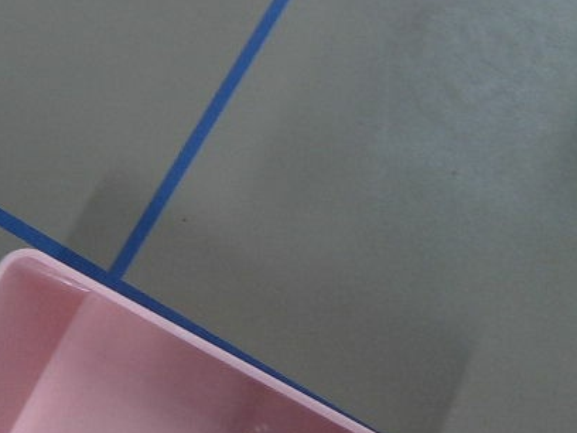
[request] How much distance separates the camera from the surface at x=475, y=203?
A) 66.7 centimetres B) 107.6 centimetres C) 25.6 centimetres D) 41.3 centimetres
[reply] D)
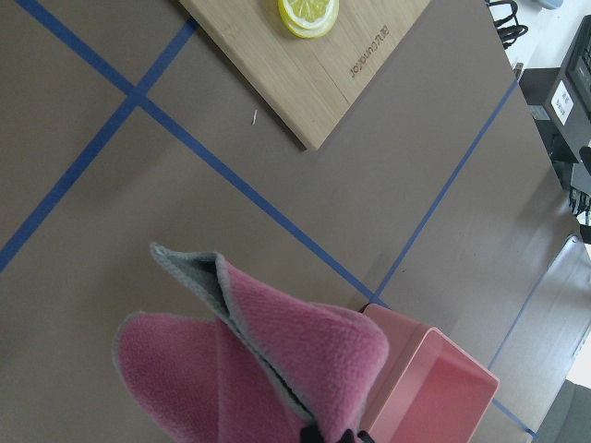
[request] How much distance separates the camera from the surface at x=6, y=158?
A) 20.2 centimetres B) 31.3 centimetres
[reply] B)
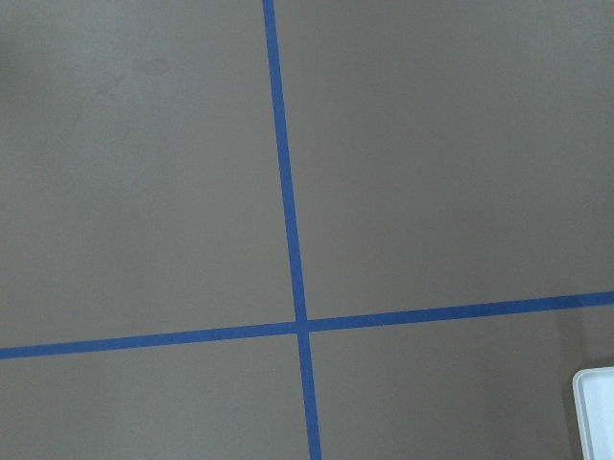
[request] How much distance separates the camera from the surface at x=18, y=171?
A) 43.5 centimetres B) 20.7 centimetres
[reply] A)
